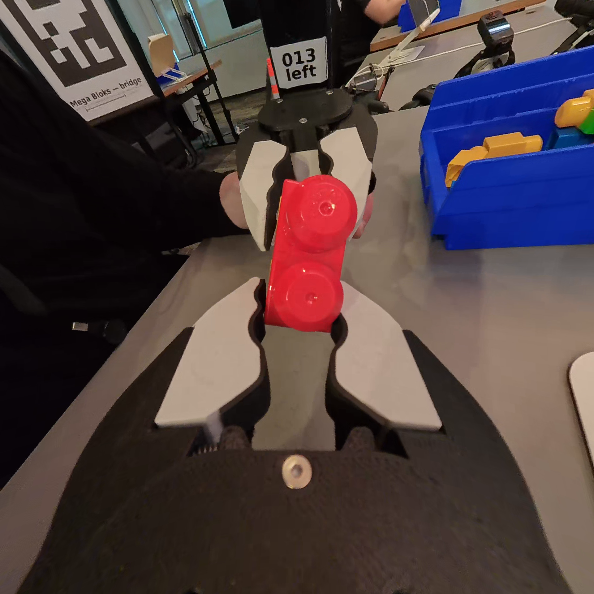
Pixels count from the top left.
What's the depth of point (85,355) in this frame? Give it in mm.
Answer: 278 mm
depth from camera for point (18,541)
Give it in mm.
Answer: 198 mm
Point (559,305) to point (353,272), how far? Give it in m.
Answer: 0.177 m
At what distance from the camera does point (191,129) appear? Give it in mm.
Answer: 2831 mm
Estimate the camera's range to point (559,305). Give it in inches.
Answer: 8.2 in
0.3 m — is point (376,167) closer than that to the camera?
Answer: no
